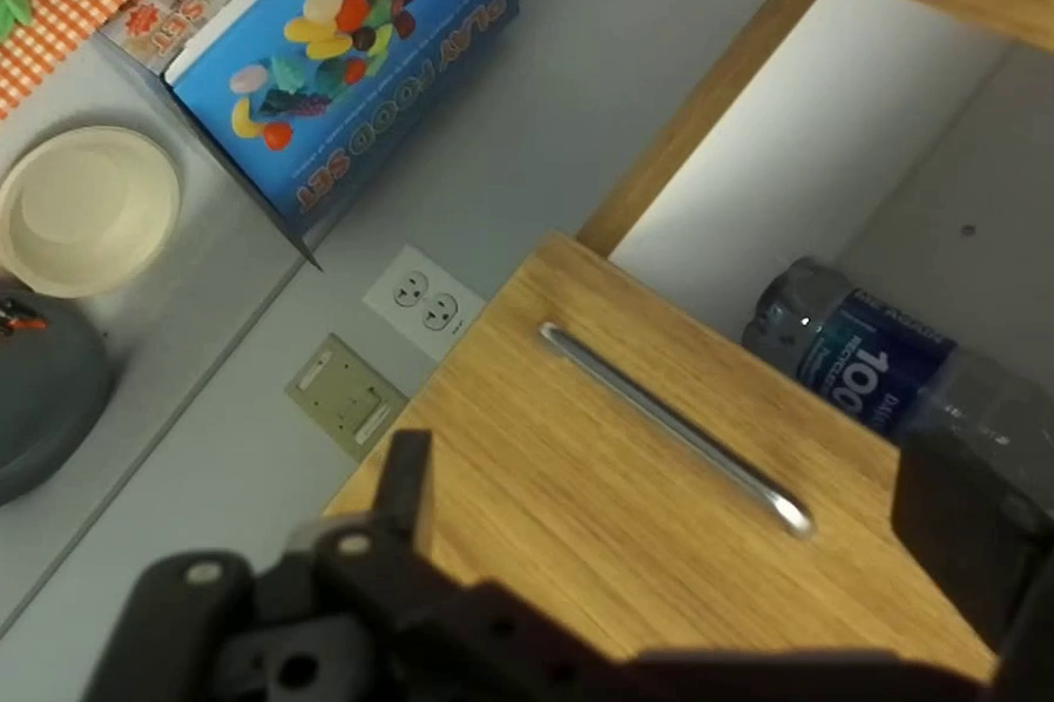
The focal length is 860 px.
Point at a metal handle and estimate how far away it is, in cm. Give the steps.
Location: (741, 471)
Opposite edges: (547, 323), (812, 531)
Size in the image = sqrt((812 - 547)^2 + (531 - 323)^2) = 337 px
Actual size ≈ 10.5 cm
Depth = focal length * actual size / size in the image = 860 * 10.5 / 337 = 26.8 cm
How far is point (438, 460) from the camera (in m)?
0.320
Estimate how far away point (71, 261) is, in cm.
75.2
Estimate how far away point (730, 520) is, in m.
0.276
